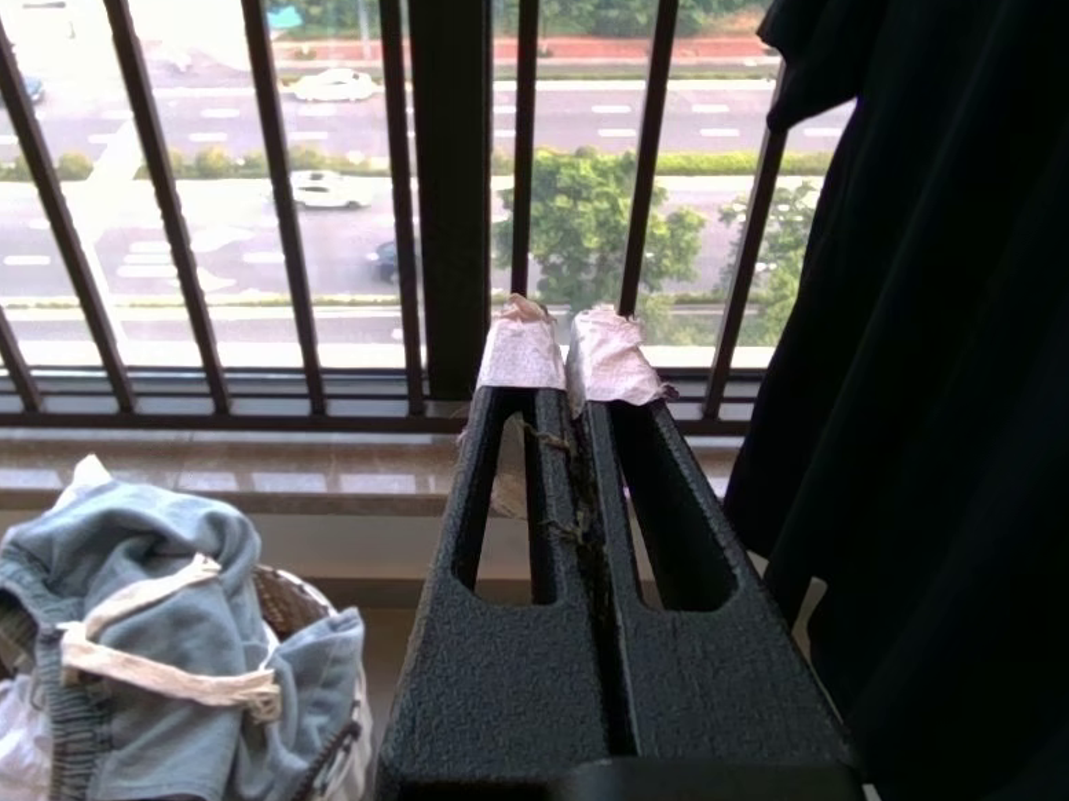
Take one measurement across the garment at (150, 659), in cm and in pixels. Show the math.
Actual size ≈ 29.4 cm
Edge pixels: (34, 658), (360, 661)
Size in the image = √((360 − 34)² + (661 − 658)²) = 326 px
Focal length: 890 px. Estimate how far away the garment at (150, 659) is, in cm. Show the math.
Distance = focal length × actual size ÷ size in the image = 890 × 29.4 ÷ 326 = 80.3 cm
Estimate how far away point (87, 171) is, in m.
0.967
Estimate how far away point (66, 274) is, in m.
1.070
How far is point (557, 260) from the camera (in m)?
1.050
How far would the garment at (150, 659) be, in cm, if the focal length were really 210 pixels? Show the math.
Distance = focal length × actual size ÷ size in the image = 210 × 29.4 ÷ 326 = 18.9 cm
